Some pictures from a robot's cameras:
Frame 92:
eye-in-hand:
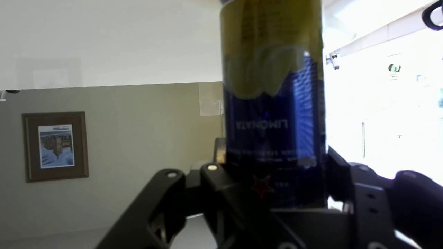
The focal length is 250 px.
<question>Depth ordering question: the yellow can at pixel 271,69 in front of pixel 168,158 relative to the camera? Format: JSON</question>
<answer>{"result": true}</answer>
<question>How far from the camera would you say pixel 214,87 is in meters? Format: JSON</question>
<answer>{"result_m": 2.43}</answer>
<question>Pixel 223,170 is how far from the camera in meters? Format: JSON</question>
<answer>{"result_m": 0.12}</answer>
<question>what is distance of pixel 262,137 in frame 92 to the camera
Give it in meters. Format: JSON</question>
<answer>{"result_m": 0.12}</answer>
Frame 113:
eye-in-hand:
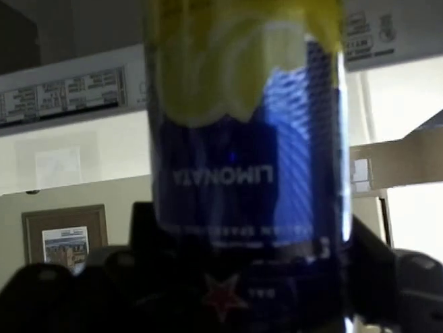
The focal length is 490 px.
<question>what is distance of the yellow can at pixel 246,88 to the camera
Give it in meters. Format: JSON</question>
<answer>{"result_m": 0.13}</answer>
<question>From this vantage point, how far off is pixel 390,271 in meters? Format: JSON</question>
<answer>{"result_m": 0.13}</answer>
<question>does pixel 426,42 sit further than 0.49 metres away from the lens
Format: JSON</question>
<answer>{"result": false}</answer>
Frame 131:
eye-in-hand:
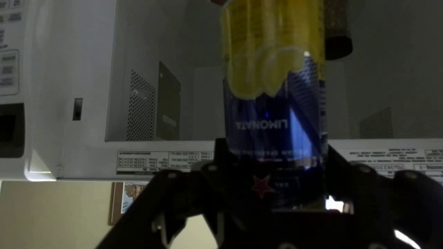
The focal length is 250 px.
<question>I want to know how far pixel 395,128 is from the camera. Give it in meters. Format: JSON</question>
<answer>{"result_m": 0.38}</answer>
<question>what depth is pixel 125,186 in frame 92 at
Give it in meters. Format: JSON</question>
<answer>{"result_m": 2.13}</answer>
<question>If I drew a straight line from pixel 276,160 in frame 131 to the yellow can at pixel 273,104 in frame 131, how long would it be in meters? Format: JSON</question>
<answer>{"result_m": 0.03}</answer>
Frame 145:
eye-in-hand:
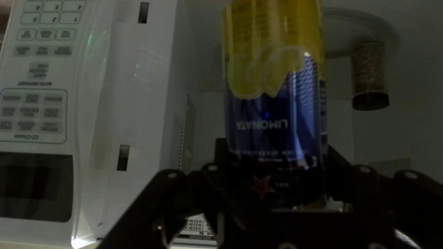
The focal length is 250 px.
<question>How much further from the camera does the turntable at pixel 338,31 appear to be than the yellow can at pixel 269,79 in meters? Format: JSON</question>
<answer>{"result_m": 0.22}</answer>
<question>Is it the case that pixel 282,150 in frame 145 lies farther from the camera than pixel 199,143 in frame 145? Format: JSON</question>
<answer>{"result": false}</answer>
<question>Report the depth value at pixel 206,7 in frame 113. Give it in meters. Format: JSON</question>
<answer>{"result_m": 0.13}</answer>
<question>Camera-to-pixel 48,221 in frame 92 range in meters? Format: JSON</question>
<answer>{"result_m": 1.96}</answer>
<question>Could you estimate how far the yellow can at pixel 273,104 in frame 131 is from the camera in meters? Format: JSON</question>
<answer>{"result_m": 0.12}</answer>
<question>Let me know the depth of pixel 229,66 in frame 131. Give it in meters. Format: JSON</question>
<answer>{"result_m": 0.13}</answer>
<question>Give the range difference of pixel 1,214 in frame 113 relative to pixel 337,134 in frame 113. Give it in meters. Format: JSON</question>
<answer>{"result_m": 2.25}</answer>
